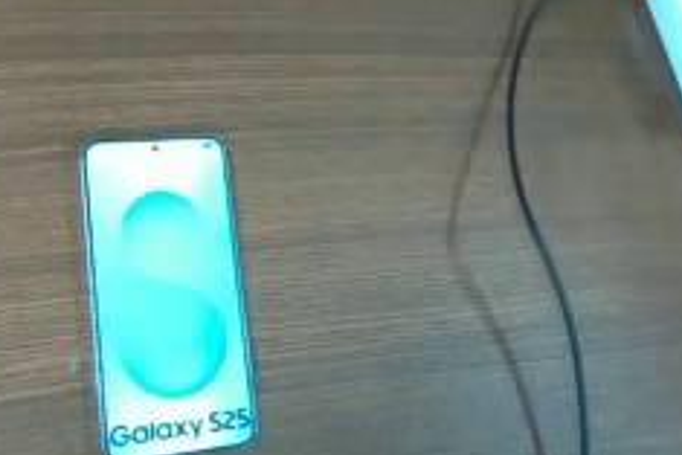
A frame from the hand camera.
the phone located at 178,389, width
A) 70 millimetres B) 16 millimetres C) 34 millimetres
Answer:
A
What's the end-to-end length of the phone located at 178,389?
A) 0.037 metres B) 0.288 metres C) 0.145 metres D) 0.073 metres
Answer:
C
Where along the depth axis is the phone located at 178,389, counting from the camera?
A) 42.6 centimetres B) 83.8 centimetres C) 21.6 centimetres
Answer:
A
